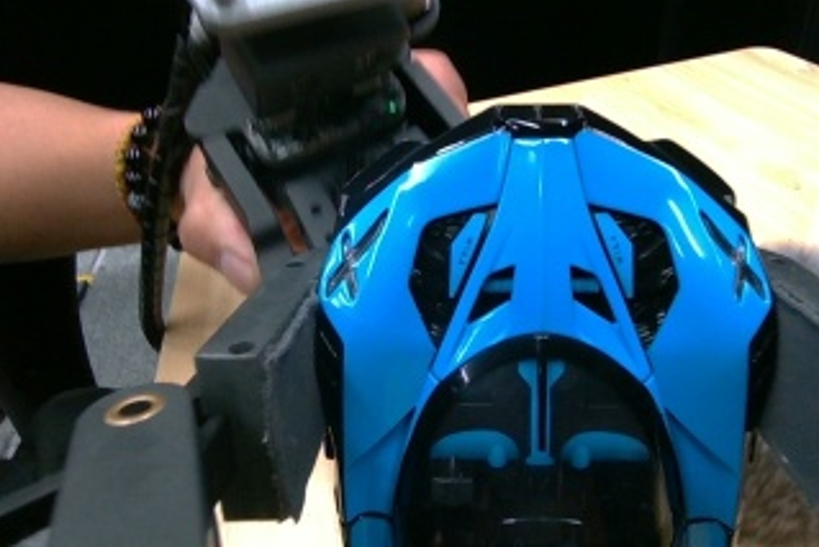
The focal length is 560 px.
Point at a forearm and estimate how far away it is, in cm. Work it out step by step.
Position in the image: (29, 193)
Edges: (39, 93), (39, 255)
Size in pixels = 255 - 93 = 162 px
Actual size ~ 8.0 cm
Depth = focal length * actual size / size in pixels = 560 * 8.0 / 162 = 27.7 cm
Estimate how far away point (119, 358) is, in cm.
114.8
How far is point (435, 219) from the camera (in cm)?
7.4
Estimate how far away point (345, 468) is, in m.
0.08
